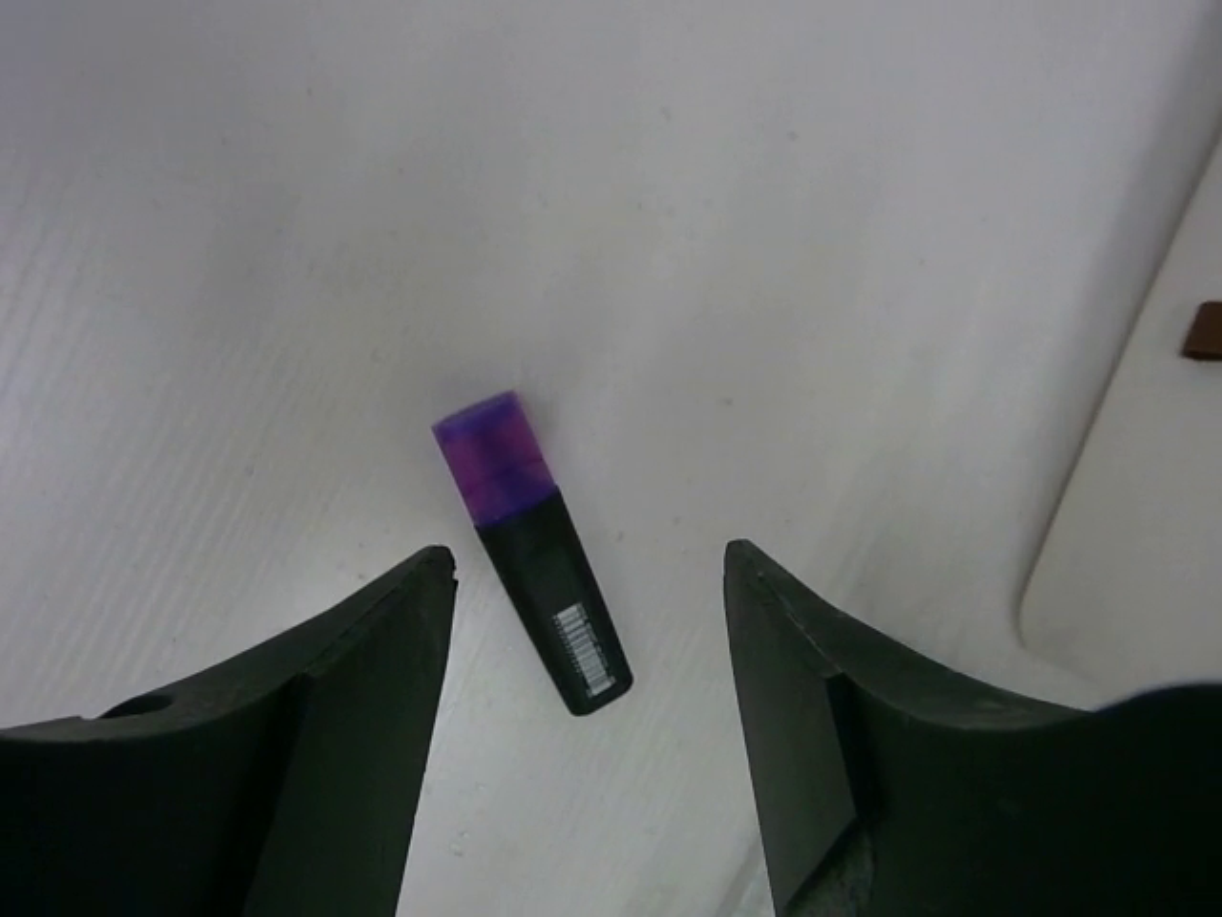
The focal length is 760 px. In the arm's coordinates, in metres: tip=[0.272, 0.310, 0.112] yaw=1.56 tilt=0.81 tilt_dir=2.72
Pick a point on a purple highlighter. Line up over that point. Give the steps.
Purple highlighter: at (489, 447)
Where the gripper would land: (500, 497)
Gap right in the picture ≈ -0.002 m
Gap up in the picture ≈ 0.014 m
Picture right, in the arm's axes = (cos(yaw), sin(yaw)) = (cos(1.56), sin(1.56)) = (0.011, 1.000)
Picture up, in the arm's axes = (-sin(yaw), cos(yaw)) = (-1.000, 0.011)
Move = gap right × picture right + gap up × picture up = -0.002 × (0.011, 1.000) + 0.014 × (-1.000, 0.011) = (-0.014, -0.002) m
Target = tip + move = (0.272, 0.310) + (-0.014, -0.002) = (0.258, 0.308) m
Distance to move = √((-0.014)² + (-0.002)²) = 0.014 m
Already lined up (within 0.02 m)? 0.014 < 0.02, so yes
